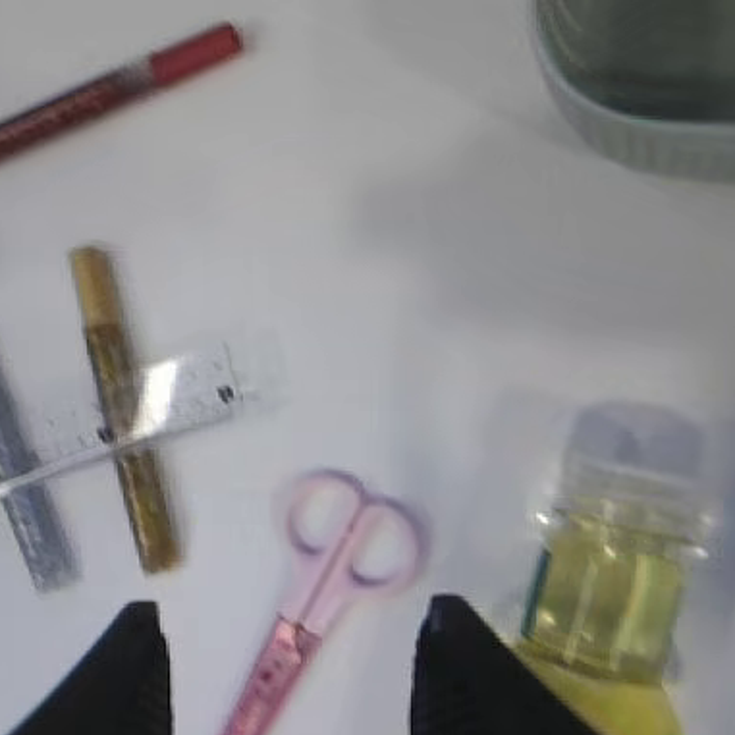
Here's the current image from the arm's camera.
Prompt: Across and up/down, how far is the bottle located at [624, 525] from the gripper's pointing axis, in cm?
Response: Right: 9.6 centimetres; down: 6.1 centimetres.

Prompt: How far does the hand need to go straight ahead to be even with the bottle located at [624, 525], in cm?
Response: 12.7 centimetres.

